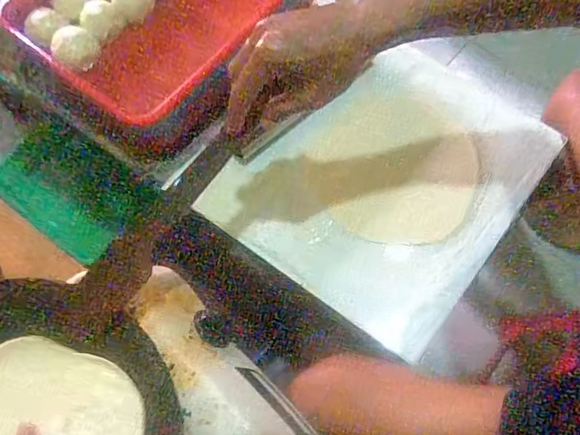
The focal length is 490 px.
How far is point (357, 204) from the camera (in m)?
0.646
